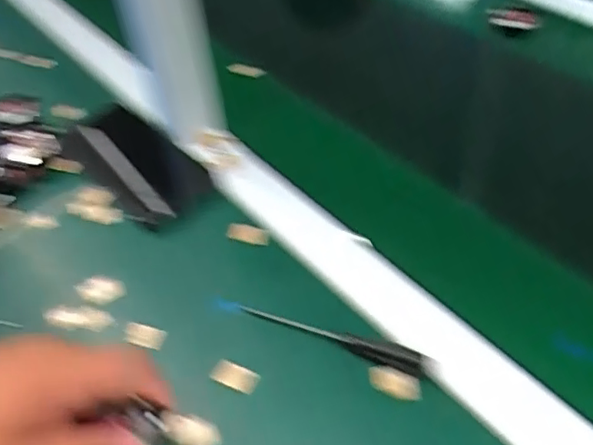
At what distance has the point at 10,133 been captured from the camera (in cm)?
55.1

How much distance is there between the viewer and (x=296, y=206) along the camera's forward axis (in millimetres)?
482

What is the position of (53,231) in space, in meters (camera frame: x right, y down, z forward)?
(-0.204, 0.007, 0.496)

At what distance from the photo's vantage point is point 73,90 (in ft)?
2.175

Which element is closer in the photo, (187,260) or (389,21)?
(187,260)

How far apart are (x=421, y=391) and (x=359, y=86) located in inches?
43.00

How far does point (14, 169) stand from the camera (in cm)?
53.2

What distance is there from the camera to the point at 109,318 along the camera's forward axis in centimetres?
42.9

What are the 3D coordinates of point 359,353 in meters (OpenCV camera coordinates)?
(0.041, 0.084, 0.380)

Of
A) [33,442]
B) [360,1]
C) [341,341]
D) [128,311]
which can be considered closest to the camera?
[33,442]

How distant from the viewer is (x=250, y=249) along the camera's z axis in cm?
45.8

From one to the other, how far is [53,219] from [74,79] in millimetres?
228

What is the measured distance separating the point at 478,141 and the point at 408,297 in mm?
709

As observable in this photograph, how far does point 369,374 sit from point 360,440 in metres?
0.041

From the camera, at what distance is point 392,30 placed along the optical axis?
120.7cm

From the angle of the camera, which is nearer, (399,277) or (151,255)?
(399,277)

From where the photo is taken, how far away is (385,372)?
371mm

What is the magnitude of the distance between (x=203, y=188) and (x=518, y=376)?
304 mm

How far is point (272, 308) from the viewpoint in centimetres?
41.3

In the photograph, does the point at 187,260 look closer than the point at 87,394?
No

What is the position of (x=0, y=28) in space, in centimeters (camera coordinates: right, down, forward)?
(-37.5, -24.6, 74.8)

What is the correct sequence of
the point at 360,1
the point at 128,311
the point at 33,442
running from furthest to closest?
the point at 360,1, the point at 128,311, the point at 33,442

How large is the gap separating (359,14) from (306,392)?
0.891 metres
